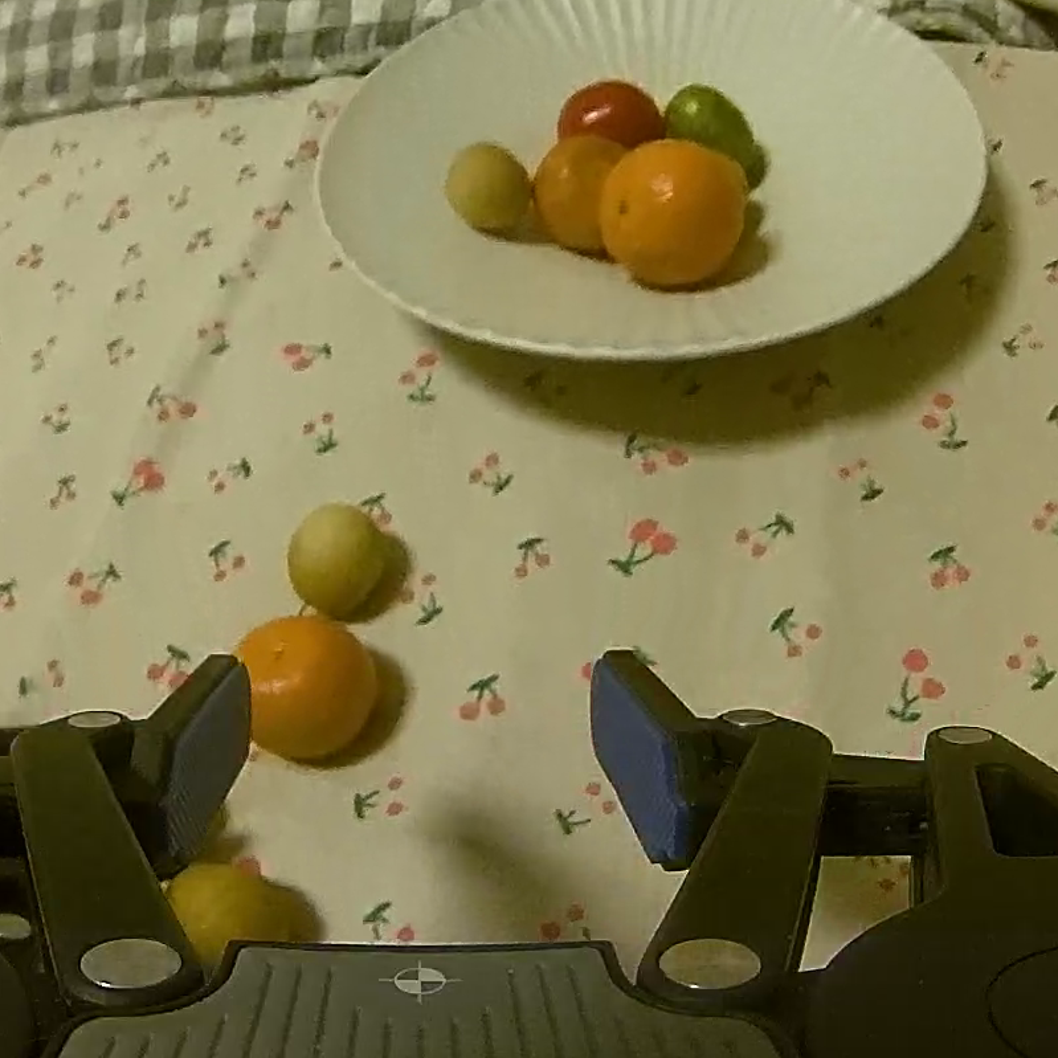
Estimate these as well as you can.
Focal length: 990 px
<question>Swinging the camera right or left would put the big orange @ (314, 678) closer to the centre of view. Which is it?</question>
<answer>left</answer>
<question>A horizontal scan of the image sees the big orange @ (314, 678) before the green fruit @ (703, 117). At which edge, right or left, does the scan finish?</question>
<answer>right</answer>
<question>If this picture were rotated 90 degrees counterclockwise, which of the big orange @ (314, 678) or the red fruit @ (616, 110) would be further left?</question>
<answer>the red fruit</answer>
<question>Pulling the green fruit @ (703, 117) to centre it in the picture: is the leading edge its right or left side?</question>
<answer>left</answer>
